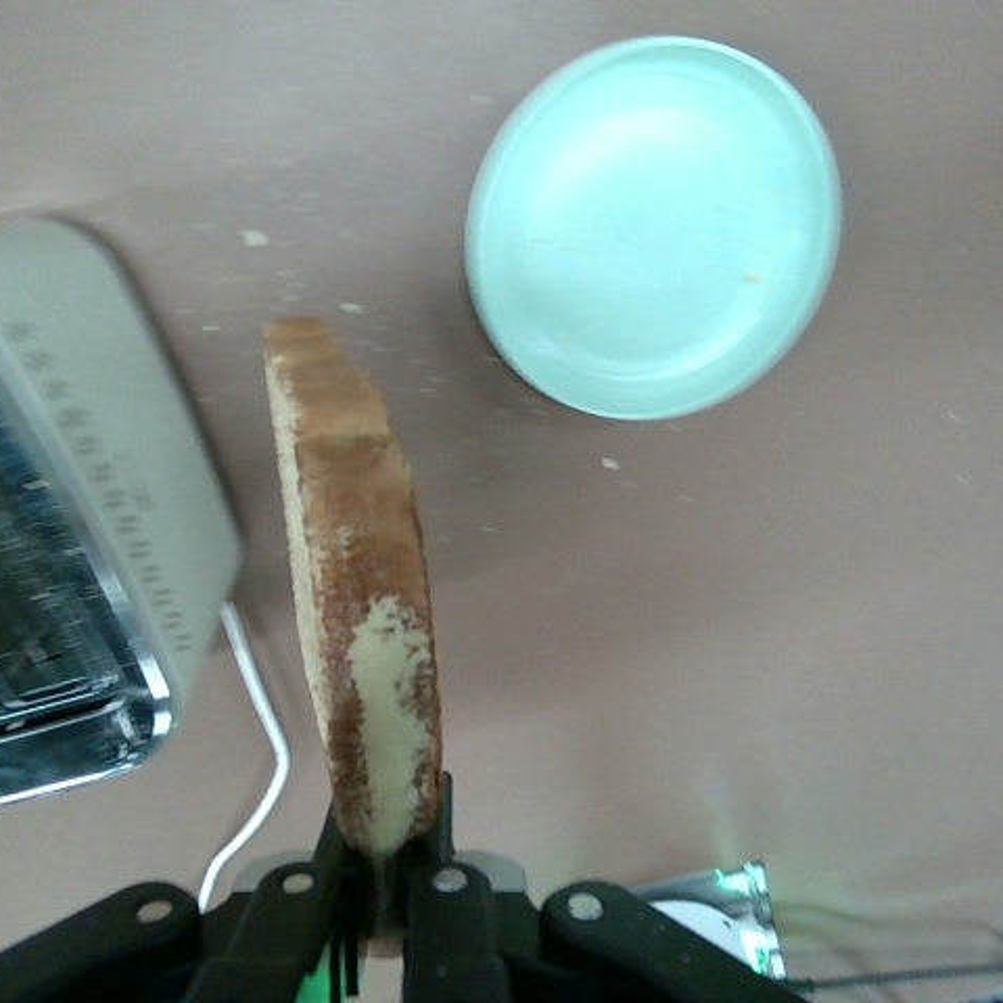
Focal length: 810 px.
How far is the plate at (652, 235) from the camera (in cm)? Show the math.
Physical size ≈ 20.4 cm
Edges: (467, 228), (838, 228)
Size in pixels = 838 - 467 = 371 px
Distance from the camera = focal length * physical size / size in pixels = 810 * 20.4 / 371 = 44.5 cm
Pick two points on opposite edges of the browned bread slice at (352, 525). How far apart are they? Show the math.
Physical size ≈ 9.2 cm
Edges: (329, 331), (393, 852)
Size in pixels = sqrt((393 - 329)^2 + (852 - 331)^2) = 525 px
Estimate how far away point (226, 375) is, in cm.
48.2
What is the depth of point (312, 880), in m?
0.117
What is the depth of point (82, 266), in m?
0.402
